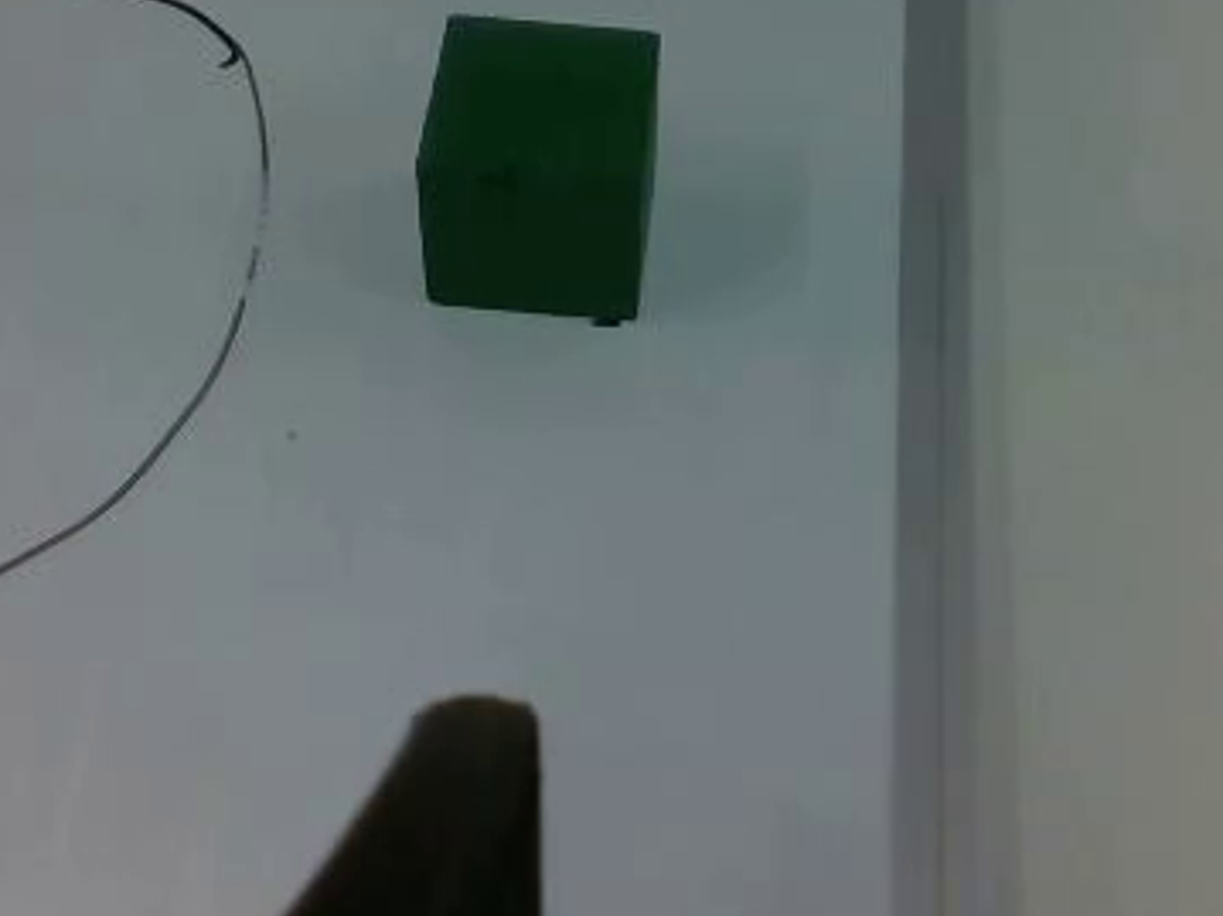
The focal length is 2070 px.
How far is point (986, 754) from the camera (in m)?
0.414
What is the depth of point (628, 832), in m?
0.399
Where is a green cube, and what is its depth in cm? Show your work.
Pixel: (536, 165)
Edge pixels: (521, 310), (550, 22)
Span in pixels = √((550 - 521)² + (310 - 22)²) = 289 px
True span ≈ 6.7 cm
Depth = focal length · true span / span in pixels = 2070 · 6.7 / 289 = 48.0 cm
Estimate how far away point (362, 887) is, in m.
0.094
